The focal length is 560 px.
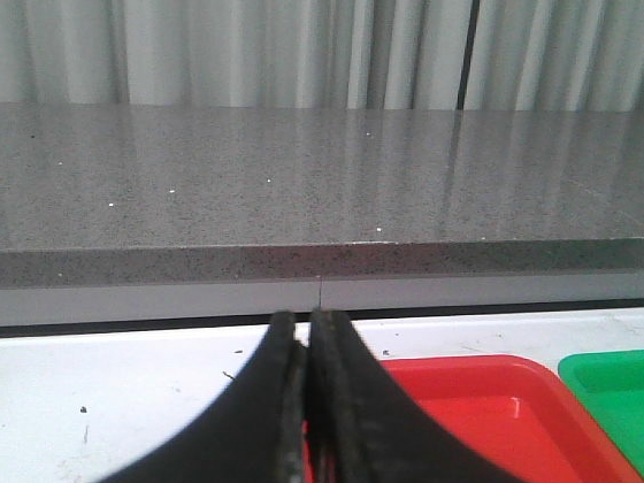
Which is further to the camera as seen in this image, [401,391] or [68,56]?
[68,56]

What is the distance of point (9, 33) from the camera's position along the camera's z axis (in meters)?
1.036

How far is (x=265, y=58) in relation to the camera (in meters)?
1.161

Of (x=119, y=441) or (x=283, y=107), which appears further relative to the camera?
(x=283, y=107)

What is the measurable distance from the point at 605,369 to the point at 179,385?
38.6cm

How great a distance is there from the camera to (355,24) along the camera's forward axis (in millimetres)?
1135

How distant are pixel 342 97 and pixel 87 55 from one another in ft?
1.694

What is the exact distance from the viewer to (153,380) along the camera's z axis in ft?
1.704

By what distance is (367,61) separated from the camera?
117.4 centimetres

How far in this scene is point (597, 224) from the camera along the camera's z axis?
65.8cm

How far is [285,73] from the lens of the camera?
1169mm

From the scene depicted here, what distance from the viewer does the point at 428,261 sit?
0.604 meters

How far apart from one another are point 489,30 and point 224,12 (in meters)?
0.550

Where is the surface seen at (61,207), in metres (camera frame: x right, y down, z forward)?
(-0.291, -0.038, 0.627)

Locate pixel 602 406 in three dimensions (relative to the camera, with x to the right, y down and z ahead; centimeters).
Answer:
(22.5, 13.2, 46.6)

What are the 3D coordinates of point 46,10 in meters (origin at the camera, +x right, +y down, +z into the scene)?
(-0.514, -0.430, 1.039)

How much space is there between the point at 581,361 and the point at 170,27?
0.934 meters

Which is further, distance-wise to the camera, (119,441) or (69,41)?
(69,41)

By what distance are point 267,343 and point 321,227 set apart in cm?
51.0

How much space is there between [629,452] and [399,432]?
42.3 centimetres

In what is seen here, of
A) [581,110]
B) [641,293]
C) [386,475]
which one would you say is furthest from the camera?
[581,110]

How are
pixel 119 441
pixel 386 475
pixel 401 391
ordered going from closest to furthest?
pixel 386 475, pixel 401 391, pixel 119 441

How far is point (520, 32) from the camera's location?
1.206 meters
